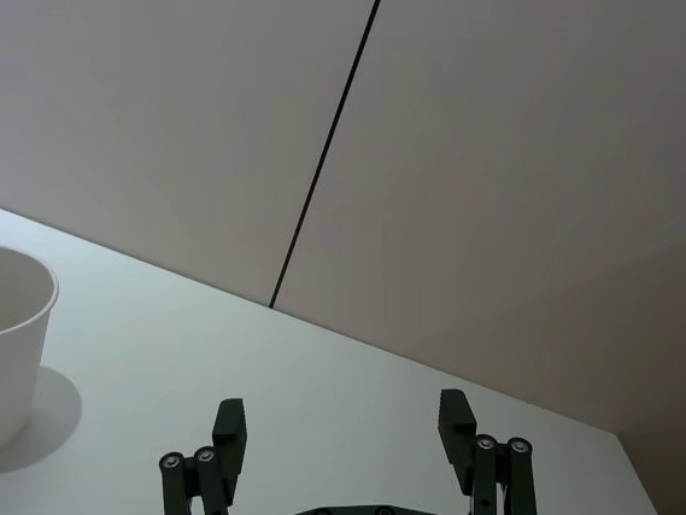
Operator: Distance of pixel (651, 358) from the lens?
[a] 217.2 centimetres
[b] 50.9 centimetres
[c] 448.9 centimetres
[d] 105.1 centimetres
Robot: [b]
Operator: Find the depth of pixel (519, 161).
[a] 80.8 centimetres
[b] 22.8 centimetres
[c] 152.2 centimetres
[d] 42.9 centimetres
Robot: [d]
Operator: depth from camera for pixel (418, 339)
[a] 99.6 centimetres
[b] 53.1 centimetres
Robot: [b]
